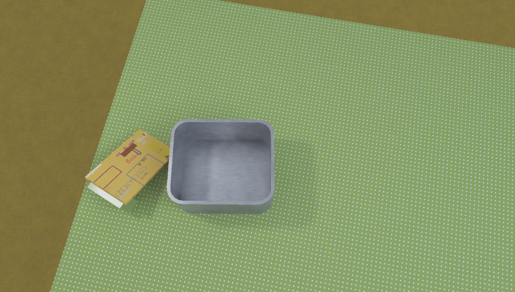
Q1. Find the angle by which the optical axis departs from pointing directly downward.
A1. ~18 deg

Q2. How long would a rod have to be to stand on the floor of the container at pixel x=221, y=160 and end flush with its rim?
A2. ~11 centimetres

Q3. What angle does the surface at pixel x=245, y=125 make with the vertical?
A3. ~1 deg

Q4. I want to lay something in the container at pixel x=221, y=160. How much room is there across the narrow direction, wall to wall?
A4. ~16 centimetres

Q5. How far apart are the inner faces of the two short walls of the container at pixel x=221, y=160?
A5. ~19 centimetres

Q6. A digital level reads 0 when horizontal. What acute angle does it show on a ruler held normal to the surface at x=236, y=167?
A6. ~90 deg

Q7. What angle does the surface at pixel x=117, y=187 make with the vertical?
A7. ~65 deg

